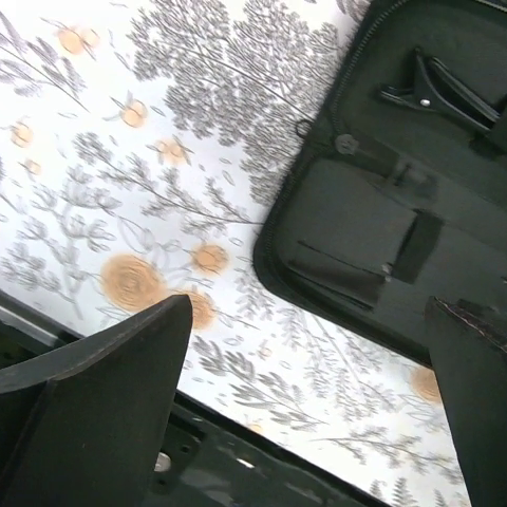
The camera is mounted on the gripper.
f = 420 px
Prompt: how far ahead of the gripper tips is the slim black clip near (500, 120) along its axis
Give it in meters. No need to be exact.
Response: 0.12 meters

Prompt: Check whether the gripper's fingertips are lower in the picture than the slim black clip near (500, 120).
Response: Yep

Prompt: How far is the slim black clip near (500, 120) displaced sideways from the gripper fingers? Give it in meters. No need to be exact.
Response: Right by 0.10 meters

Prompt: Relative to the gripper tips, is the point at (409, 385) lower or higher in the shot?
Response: Lower

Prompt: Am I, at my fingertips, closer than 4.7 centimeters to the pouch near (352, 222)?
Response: Nope

